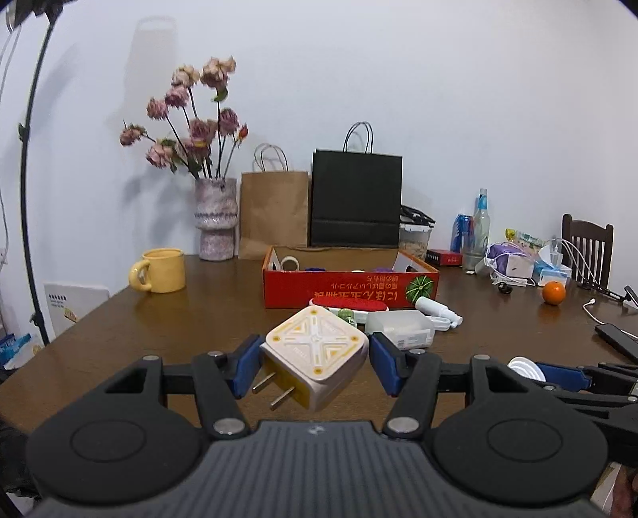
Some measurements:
sensor-to-point column 108, row 392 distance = 2.6in
depth of point column 351, row 385 = 12.5in
distance from camera to point column 411, row 56 = 31.8in
closest to lens, point column 91, row 132 or point column 123, row 387 = point column 123, row 387
